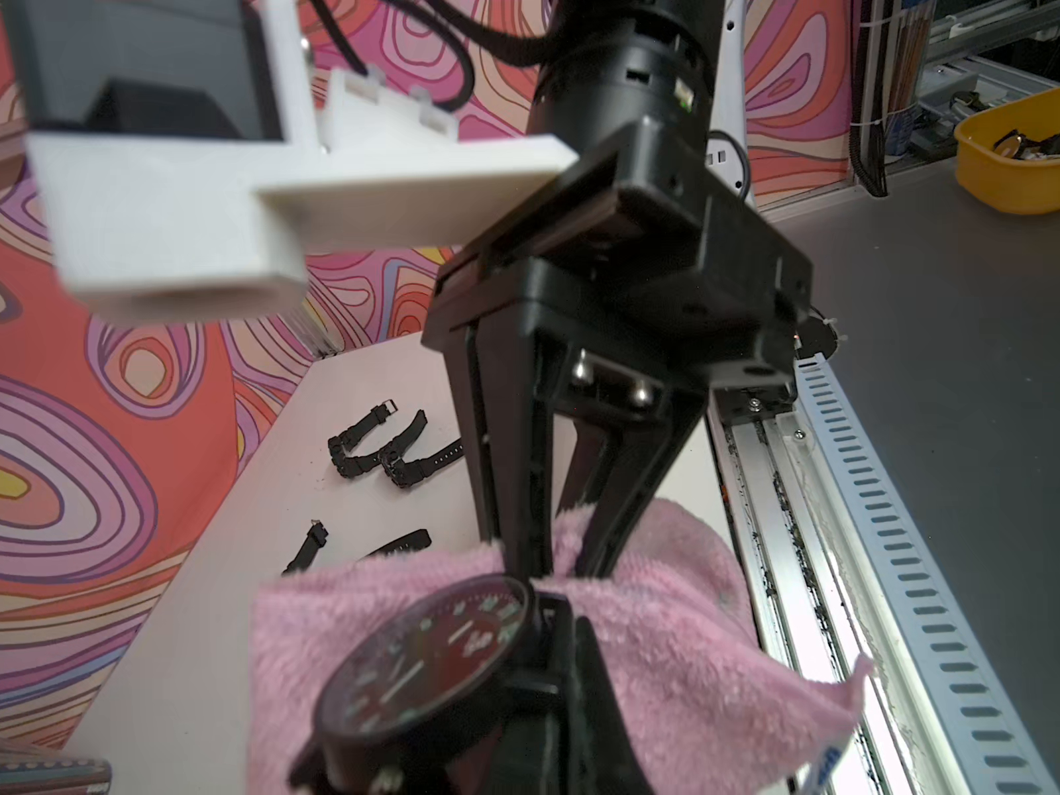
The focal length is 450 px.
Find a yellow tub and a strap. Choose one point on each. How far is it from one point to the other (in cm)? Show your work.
Yellow tub: pixel (1016, 186), depth ≈ 48.4 cm
Strap: pixel (340, 442), depth ≈ 58.8 cm
Gap across the image ≈ 83.3 cm
Depth gap = 58.8 − 48.4 = 10.4 cm
Straight-line distance = √(gap across the image² + depth gap²) = √(83.3² + 10.4²) = 83.9 cm
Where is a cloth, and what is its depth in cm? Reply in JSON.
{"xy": [729, 721], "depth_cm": 10.4}
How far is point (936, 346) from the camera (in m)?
0.431
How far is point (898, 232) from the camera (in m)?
0.556
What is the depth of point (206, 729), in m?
0.424
